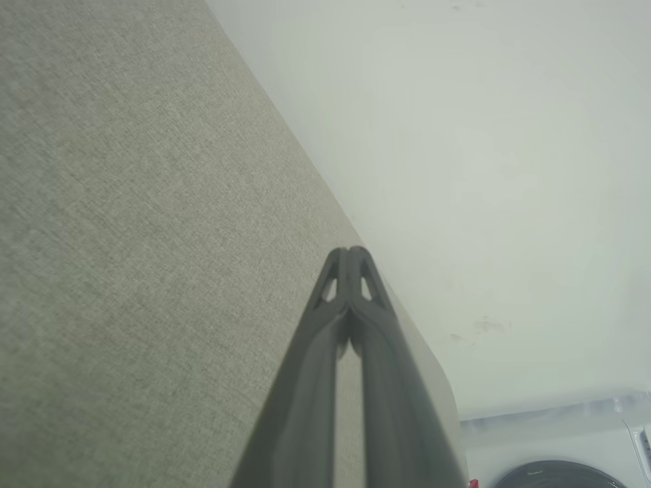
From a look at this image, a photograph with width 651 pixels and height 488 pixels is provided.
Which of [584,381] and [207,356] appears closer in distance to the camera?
[207,356]

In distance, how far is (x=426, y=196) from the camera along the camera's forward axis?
636 mm

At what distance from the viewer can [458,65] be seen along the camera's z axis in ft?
1.60

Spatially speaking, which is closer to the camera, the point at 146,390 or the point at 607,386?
the point at 146,390

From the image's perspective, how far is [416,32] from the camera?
473 mm

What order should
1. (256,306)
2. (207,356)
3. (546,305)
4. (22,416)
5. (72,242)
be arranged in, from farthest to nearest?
(546,305), (256,306), (207,356), (72,242), (22,416)

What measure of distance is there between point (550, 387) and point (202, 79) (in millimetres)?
1201

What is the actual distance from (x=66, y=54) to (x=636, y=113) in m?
0.72

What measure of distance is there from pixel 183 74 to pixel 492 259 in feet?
2.21

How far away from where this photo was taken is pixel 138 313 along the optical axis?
0.558 feet

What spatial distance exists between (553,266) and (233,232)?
0.73 metres

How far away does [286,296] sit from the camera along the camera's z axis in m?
0.27

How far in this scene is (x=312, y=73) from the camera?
1.756ft

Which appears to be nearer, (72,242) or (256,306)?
(72,242)

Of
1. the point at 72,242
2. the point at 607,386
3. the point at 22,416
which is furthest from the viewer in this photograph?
the point at 607,386

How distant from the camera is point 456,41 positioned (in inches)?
18.48

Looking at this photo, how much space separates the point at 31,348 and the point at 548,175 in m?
0.70

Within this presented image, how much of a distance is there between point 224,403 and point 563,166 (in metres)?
0.65

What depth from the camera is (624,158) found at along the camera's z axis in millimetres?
527

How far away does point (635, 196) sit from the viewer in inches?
22.19

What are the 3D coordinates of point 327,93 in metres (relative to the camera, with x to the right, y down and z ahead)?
(0.004, -0.253, 0.551)

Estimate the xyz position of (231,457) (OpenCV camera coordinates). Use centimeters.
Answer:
(-5.1, 11.6, 18.7)

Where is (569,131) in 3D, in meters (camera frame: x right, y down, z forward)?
(0.417, -0.194, 0.516)
